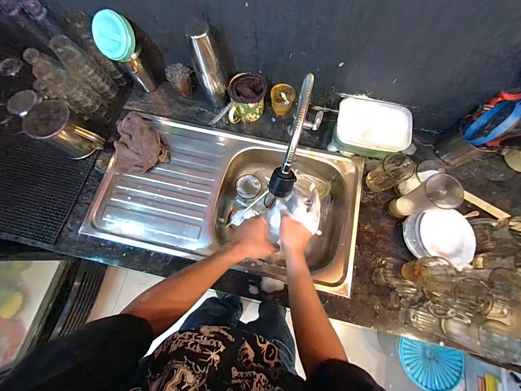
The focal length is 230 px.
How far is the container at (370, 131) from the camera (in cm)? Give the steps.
Edge pixels: (336, 121), (412, 138)
Physical span ≈ 22.8 cm
Apparent span = √((412 − 336)² + (138 − 121)²) = 78 px
Depth = focal length × physical span / apparent span = 230 × 22.8 / 78 = 67.2 cm
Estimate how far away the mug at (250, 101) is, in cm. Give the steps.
Edge pixels: (247, 72), (247, 122)
Physical span ≈ 15.0 cm
Apparent span = 122 − 72 = 50 px
Depth = focal length × physical span / apparent span = 230 × 15.0 / 50 = 69.0 cm
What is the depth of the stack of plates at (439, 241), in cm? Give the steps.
Edge pixels: (403, 238), (475, 238)
Physical span ≈ 18.9 cm
Apparent span = 475 − 403 = 72 px
Depth = focal length × physical span / apparent span = 230 × 18.9 / 72 = 60.4 cm
